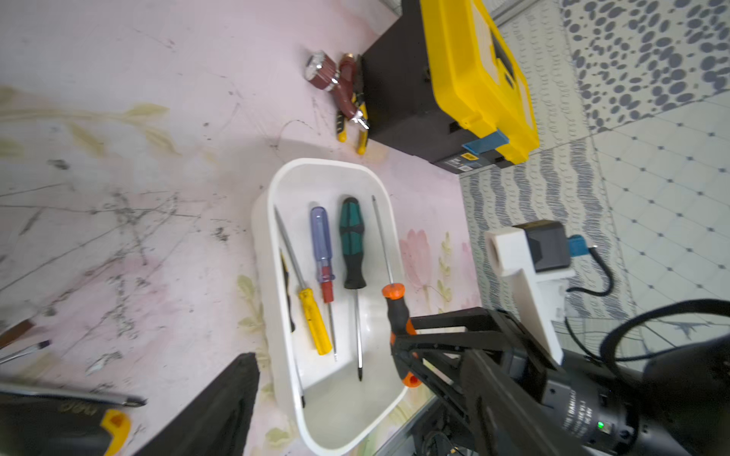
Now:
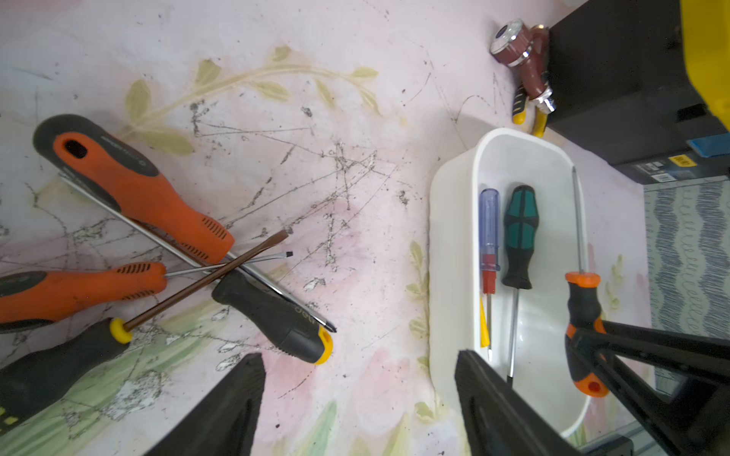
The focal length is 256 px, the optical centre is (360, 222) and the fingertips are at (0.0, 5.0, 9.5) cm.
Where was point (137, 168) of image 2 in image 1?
out of view
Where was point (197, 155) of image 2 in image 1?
out of view
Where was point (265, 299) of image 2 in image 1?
[7, 413]
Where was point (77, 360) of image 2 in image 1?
out of view
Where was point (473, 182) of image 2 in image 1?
[269, 215]
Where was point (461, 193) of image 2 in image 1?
[266, 226]
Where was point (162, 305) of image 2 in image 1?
out of view
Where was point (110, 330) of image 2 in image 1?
out of view
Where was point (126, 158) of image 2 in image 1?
out of view
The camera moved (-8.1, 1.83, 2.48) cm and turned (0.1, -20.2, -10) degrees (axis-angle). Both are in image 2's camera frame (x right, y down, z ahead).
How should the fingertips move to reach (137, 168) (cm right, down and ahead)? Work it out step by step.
In image 1: out of view, so can't triangulate
Estimated depth ≈ 13.7 cm
Right of the camera ≈ -11.9 cm
Down from the camera ≈ -2.7 cm
Offset = (right, down, depth) - fingertips = (-11.9, -2.7, 13.7) - (0.0, 5.0, 9.5) = (-11.9, -7.7, 4.2) cm
Between the fingers? no
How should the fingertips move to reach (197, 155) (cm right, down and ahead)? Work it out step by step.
In image 1: out of view, so can't triangulate
Estimated depth ≈ 17.3 cm
Right of the camera ≈ -11.0 cm
Down from the camera ≈ -4.2 cm
Offset = (right, down, depth) - fingertips = (-11.0, -4.2, 17.3) - (0.0, 5.0, 9.5) = (-11.0, -9.2, 7.8) cm
Between the fingers? no
